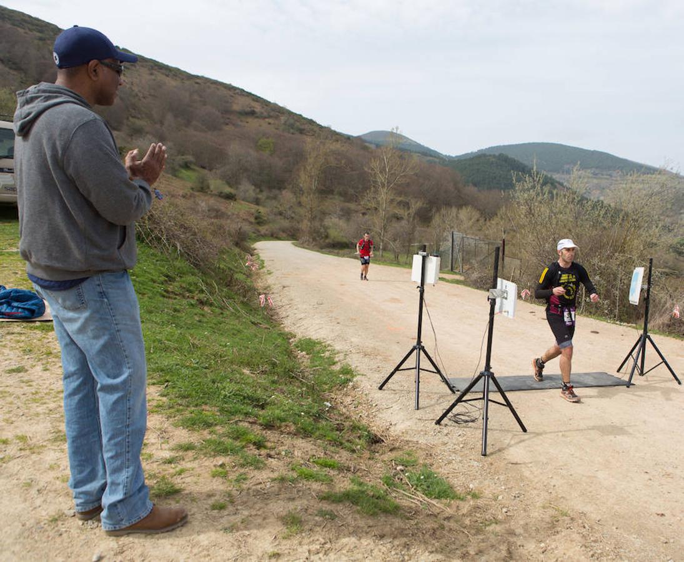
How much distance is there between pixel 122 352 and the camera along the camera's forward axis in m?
2.52

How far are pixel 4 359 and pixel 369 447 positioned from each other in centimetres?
431

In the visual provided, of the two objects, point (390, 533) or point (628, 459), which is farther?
point (628, 459)

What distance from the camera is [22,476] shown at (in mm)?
3230

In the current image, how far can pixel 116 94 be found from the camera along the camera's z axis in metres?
2.61

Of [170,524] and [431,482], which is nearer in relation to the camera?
[170,524]

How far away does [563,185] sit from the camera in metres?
20.7

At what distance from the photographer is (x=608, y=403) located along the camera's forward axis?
6.94 metres

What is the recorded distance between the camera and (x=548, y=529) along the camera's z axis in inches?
160

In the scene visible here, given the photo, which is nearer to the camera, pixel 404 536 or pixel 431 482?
pixel 404 536

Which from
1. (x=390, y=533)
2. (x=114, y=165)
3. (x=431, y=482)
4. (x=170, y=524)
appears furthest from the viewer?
(x=431, y=482)

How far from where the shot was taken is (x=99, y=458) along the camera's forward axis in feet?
9.15

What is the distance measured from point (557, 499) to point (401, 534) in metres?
2.04

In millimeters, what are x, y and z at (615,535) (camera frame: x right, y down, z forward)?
(2321, 2159, 3994)

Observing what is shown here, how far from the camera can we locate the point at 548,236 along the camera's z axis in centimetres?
1838

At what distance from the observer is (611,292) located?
51.9ft

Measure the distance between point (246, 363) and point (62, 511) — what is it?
465 centimetres

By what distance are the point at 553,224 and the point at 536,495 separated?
1584cm

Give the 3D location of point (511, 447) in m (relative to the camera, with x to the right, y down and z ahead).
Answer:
(2.01, 1.97, 5.58)

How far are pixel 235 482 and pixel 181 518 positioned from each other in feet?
2.30

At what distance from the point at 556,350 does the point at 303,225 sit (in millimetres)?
45052

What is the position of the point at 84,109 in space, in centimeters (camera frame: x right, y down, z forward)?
(-127, -84, 231)

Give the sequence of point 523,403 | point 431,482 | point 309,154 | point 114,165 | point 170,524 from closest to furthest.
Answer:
point 114,165
point 170,524
point 431,482
point 523,403
point 309,154
